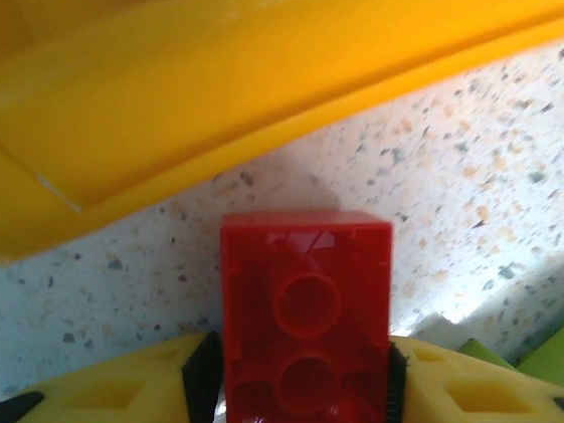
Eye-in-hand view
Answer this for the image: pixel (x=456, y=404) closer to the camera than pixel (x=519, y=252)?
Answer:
Yes
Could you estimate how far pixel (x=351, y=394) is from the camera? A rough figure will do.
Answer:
8 centimetres
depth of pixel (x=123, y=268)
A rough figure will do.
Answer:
9 centimetres
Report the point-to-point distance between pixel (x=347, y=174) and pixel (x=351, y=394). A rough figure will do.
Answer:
5 centimetres
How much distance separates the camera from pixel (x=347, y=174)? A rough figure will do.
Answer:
9 centimetres
